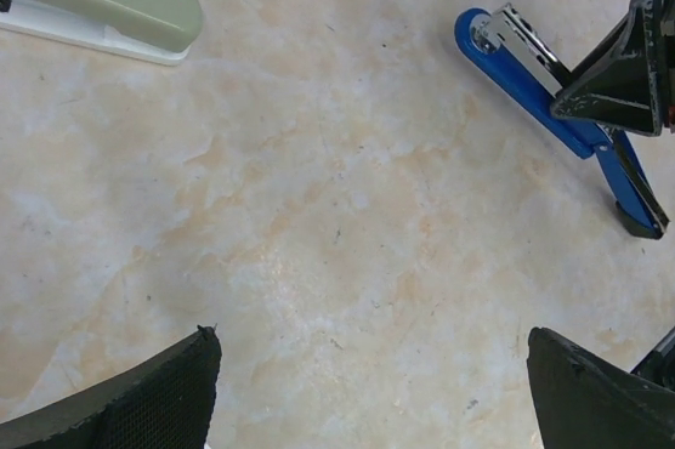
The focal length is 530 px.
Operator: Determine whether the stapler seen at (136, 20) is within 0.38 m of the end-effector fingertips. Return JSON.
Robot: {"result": true}
